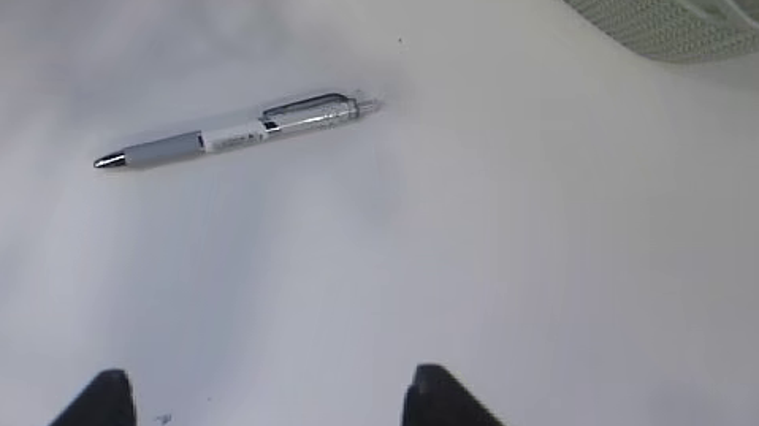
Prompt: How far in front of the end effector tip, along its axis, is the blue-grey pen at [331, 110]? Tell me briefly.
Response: Looks like 29 centimetres.

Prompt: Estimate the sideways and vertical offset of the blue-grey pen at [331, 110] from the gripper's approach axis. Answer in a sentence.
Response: It's 4 centimetres right and 4 centimetres down.

